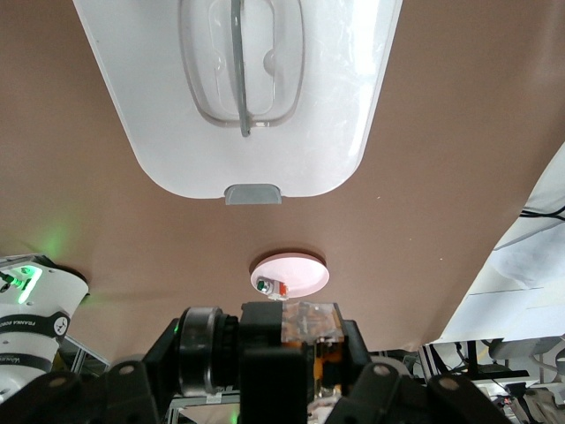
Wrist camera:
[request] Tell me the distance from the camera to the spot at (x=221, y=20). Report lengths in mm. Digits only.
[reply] 255
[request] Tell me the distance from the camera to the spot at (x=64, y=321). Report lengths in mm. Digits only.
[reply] 736
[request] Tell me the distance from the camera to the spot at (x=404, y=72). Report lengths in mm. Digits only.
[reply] 451
